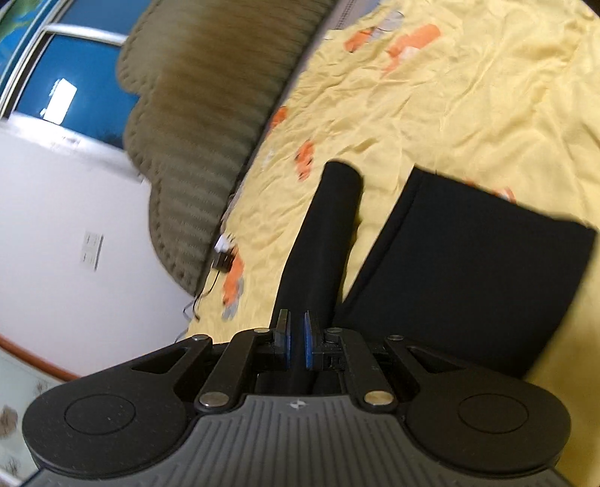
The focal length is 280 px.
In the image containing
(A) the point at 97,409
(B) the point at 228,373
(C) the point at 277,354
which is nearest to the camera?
(A) the point at 97,409

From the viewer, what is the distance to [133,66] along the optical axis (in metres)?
0.84

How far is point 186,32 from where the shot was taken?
87.7 cm

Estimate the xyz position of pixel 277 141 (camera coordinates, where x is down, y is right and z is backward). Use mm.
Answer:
(-246, -49, -586)

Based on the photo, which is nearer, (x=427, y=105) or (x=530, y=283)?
(x=530, y=283)

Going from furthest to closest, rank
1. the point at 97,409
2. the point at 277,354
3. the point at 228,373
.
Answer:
1. the point at 277,354
2. the point at 228,373
3. the point at 97,409

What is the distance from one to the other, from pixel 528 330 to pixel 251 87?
4.112 feet

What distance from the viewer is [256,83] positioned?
1.05 m

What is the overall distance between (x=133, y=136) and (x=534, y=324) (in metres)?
1.26

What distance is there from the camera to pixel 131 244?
1.07m

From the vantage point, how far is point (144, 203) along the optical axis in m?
1.05

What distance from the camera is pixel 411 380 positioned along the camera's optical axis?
0.213 ft

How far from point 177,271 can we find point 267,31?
1174mm

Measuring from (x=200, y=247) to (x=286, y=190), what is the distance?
0.82 metres

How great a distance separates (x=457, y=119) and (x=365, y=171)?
99 mm

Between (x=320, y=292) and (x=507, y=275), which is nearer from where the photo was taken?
(x=507, y=275)

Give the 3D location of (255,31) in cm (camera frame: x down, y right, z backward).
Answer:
(-101.8, -19.9, -98.0)

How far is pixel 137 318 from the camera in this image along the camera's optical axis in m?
1.16

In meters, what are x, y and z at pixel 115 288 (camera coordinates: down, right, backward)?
(0.163, -0.848, -1.093)

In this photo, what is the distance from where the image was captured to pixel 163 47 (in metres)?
0.86

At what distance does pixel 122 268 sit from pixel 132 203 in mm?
296

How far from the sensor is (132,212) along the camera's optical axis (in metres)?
1.05

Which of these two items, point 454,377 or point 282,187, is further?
point 282,187
